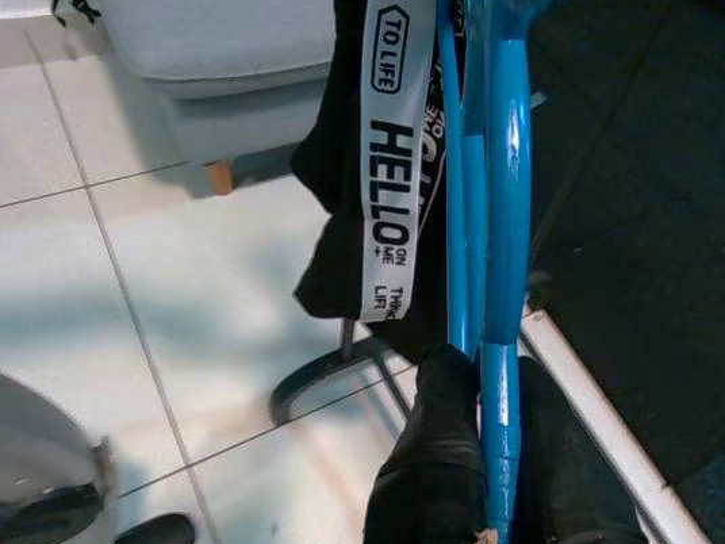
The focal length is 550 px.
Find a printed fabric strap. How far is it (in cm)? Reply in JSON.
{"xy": [401, 75], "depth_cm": 22.8}
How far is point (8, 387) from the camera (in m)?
0.355
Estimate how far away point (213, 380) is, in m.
0.806
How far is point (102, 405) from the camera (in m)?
0.767
